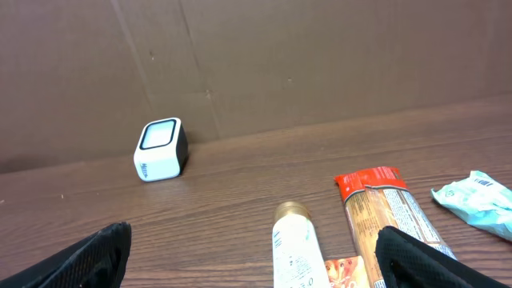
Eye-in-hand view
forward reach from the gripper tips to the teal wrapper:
0.164 m
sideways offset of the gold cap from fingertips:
0.042 m to the right
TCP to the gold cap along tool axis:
0.171 m
